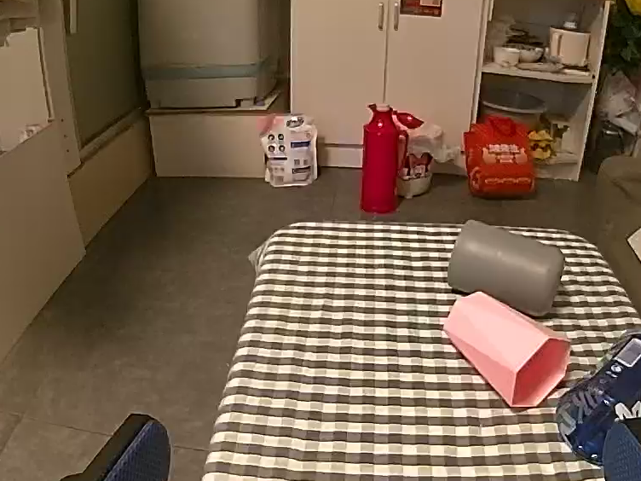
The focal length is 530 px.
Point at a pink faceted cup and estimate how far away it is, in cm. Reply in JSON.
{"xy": [507, 349], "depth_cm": 39.1}
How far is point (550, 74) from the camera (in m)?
1.908
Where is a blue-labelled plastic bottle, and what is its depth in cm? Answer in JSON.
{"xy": [620, 396], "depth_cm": 33.0}
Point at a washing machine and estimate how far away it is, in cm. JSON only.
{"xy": [207, 3], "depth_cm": 160.8}
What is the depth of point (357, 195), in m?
1.885
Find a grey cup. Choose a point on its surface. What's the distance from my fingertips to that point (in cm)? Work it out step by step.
Where the fingertips would meet: at (387, 407), depth ≈ 13.1 cm
Grey cup: at (507, 268), depth ≈ 48.4 cm
Forward = object depth - fingertip depth = 48.4 - 13.1 = 35.3 cm
Right of the fingertips ≈ 11.2 cm
Down from the fingertips ≈ -3.7 cm
Distance = √(forward² + right² + down²) = √(35.3² + 11.2² + (-3.7)²) = 37.2 cm
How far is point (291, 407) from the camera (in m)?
0.396
